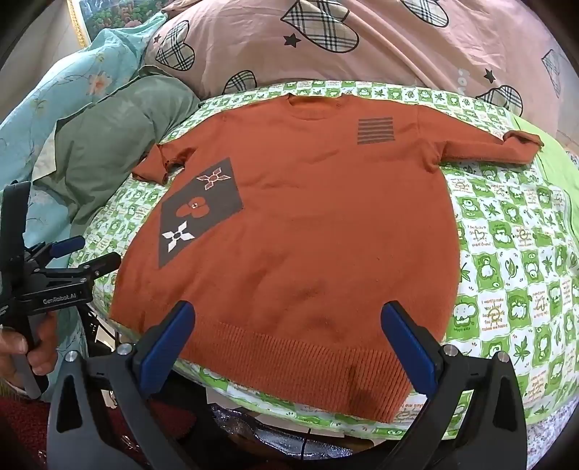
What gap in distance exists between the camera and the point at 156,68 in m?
0.532

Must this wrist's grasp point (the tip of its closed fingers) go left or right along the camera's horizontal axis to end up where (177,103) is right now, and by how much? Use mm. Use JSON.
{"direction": "left", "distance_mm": 355}

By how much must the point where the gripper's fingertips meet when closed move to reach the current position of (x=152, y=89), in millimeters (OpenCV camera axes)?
(-459, -544, 396)

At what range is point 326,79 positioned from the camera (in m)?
0.508

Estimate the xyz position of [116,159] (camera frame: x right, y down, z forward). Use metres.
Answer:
(-0.453, -0.210, 0.436)

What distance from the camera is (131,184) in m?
0.452

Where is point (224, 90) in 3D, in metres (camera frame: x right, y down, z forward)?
(-0.207, -0.492, 0.600)

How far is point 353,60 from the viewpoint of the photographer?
17.08 inches

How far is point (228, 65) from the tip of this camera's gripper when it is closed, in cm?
71.0

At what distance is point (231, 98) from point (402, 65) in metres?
0.509

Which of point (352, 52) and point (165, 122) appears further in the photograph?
point (165, 122)

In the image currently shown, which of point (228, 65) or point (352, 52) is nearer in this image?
point (352, 52)

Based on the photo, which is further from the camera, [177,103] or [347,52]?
[177,103]

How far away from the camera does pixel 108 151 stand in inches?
16.33

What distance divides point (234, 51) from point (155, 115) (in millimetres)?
303

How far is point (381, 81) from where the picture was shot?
463mm

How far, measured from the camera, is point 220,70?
1.749ft

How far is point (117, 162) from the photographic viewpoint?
440 mm

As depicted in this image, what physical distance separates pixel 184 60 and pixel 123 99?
242mm

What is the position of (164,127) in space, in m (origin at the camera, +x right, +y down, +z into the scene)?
(-0.369, -0.336, 0.535)

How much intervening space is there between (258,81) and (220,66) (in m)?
0.136

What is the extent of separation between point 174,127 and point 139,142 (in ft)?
0.420

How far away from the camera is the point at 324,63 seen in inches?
18.20

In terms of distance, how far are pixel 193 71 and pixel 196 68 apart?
0.057 feet
